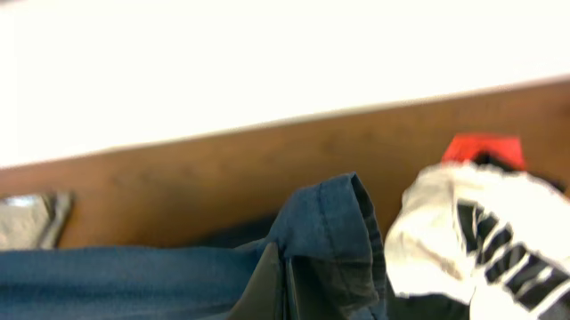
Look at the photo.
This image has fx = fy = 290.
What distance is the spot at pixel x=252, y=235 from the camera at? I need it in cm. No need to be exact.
56cm
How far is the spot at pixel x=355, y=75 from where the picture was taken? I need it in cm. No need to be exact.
60cm
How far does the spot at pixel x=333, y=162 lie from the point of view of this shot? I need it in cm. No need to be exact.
61cm
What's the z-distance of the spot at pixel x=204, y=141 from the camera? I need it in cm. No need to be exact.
72cm
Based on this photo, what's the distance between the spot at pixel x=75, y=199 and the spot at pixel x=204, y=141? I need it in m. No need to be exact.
0.35m
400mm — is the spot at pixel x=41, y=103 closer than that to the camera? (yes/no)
no
